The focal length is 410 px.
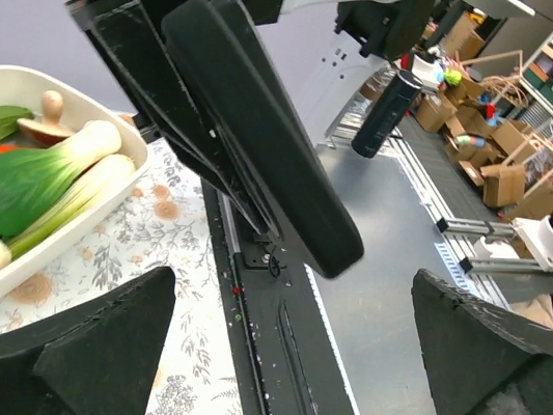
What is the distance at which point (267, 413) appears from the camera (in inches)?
19.38

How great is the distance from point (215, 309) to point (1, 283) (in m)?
0.251

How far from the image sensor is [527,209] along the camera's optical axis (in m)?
2.775

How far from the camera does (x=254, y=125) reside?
88mm

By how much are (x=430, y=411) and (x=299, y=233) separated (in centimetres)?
60.9

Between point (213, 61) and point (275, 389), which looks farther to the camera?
point (275, 389)

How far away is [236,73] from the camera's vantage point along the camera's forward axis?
0.087 m

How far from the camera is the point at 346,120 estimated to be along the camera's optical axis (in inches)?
42.55

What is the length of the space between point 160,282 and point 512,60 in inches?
188.75

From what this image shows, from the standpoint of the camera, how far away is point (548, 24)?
379.4 centimetres

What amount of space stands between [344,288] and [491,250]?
0.446 meters

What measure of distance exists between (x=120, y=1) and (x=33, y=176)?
40.8 cm

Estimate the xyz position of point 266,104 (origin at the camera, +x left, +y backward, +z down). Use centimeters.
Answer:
(0.2, -8.8, -2.2)

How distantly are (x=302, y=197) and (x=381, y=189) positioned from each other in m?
0.875

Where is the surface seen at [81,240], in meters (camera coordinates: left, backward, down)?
(0.265, -0.559, 0.045)

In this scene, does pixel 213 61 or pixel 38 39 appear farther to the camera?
pixel 38 39

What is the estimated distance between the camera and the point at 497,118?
3.448 meters

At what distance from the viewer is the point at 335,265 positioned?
92 millimetres

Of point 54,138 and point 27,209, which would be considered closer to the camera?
point 27,209

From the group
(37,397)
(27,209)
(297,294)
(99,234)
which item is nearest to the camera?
(37,397)

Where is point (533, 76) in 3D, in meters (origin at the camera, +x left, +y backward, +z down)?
(-2.442, -3.746, -1.246)

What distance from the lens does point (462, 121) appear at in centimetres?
339.4

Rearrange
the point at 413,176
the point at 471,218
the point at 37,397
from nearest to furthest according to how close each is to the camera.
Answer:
the point at 37,397, the point at 413,176, the point at 471,218
